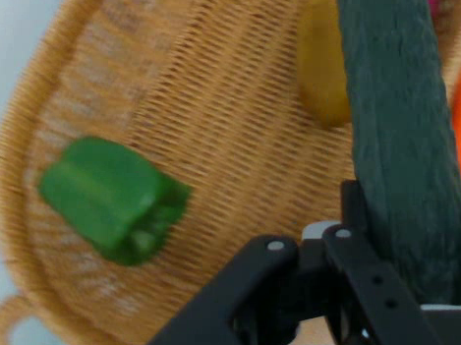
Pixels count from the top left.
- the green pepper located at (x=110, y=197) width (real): 6 cm
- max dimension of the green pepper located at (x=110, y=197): 8 cm
